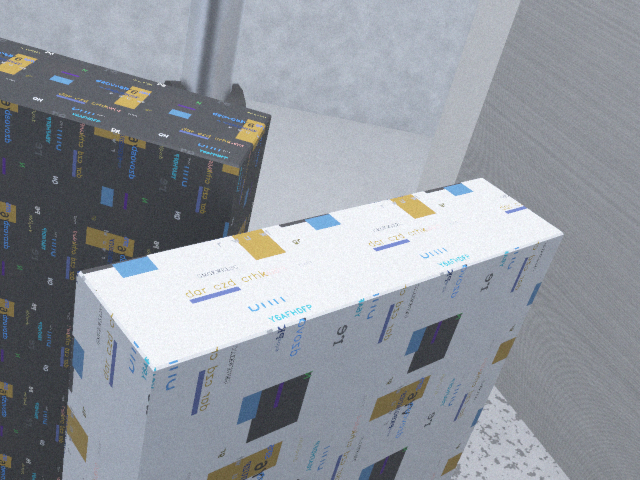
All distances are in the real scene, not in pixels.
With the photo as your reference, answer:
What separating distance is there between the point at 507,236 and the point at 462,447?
14.5 cm

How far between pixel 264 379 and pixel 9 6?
9.512 ft

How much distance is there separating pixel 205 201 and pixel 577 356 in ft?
1.800

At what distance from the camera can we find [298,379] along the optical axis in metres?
0.285

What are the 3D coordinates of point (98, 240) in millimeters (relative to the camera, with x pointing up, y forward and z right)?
(0, 329, -92)

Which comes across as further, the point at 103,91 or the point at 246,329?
the point at 103,91

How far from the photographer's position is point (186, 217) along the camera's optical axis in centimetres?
31.5

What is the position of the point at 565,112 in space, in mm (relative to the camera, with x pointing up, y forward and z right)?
(121, 753, 233)

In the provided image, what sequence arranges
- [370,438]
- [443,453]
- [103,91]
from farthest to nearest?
1. [443,453]
2. [370,438]
3. [103,91]

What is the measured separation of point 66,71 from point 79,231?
2.69 inches

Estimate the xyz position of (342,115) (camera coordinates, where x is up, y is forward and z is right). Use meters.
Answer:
(0.481, 3.063, 0.087)

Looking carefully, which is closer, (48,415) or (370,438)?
(370,438)

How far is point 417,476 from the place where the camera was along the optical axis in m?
0.415

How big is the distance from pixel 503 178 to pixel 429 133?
2313 millimetres

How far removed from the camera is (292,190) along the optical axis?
2.516 m

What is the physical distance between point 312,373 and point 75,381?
8.5cm

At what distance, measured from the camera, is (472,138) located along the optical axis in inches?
34.61

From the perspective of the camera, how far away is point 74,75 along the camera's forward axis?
0.333 metres

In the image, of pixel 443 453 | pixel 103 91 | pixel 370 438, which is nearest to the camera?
pixel 103 91

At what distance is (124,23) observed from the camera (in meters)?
2.854

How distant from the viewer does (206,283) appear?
0.270m

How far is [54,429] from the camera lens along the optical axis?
39.2 centimetres
